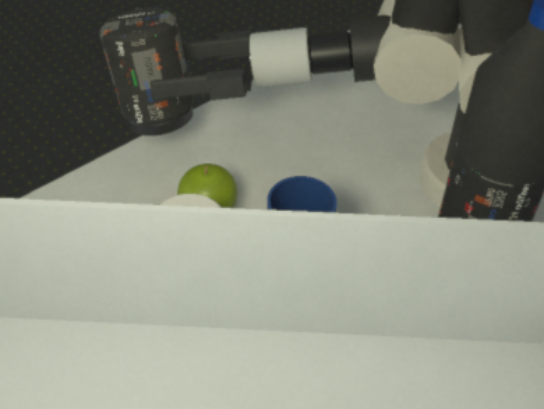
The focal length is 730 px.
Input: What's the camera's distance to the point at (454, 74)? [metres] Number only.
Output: 0.734
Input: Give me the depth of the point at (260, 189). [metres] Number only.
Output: 0.846
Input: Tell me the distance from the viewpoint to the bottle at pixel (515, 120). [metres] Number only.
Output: 0.590
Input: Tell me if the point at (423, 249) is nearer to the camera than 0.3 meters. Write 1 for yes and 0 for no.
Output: 0
